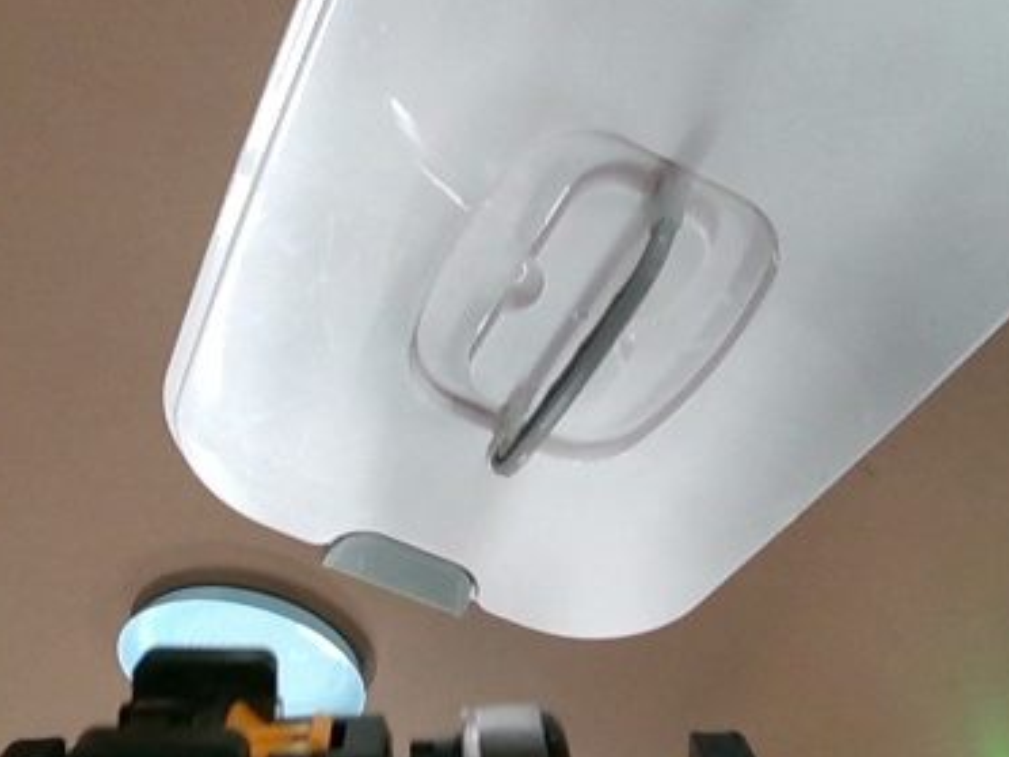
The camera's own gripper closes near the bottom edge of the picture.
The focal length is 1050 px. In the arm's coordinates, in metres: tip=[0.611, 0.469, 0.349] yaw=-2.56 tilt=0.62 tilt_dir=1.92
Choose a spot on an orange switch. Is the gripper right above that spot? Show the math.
Orange switch: pixel (283, 733)
Going straight down, the gripper lands at: (378, 755)
Error right in the picture ≈ -0.016 m
Error up in the picture ≈ 0.002 m
Picture right, in the arm's axes = (cos(yaw), sin(yaw)) = (cos(-2.56), sin(-2.56)) = (-0.836, -0.549)
Picture up, in the arm's axes = (-sin(yaw), cos(yaw)) = (0.549, -0.836)
Move = error right × picture right + error up × picture up = -0.016 × (-0.836, -0.549) + 0.002 × (0.549, -0.836) = (0.014, 0.007) m
New position = tip + move = (0.611, 0.469) + (0.014, 0.007) = (0.625, 0.476) m
Length of the move = √(0.014² + 0.007²) = 0.016 m
Lined up (within 0.02 m)? 0.016 < 0.02, so yes
